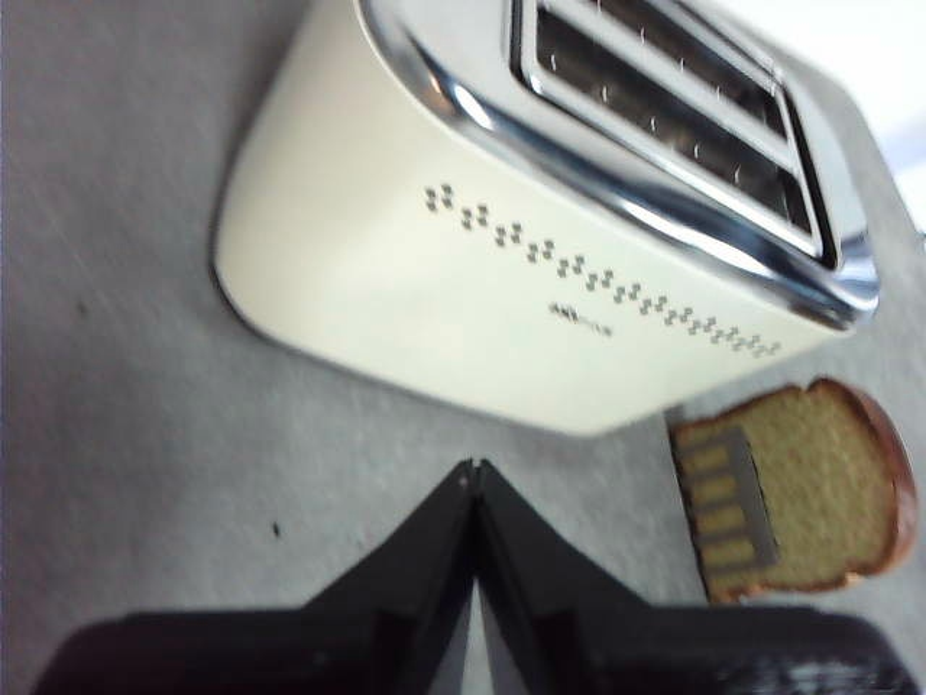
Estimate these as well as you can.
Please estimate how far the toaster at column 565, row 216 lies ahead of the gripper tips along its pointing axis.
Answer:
9.0 cm
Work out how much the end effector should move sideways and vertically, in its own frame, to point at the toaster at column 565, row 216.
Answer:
2.8 cm right and 3.9 cm up
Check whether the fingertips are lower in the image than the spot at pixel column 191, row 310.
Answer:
yes
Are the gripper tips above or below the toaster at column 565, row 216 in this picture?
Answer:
below
